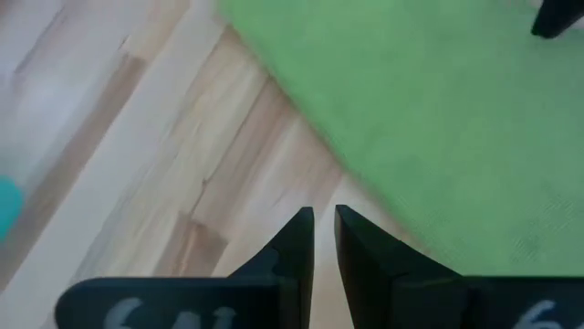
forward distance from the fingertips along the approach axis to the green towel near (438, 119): 87mm
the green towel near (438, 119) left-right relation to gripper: right
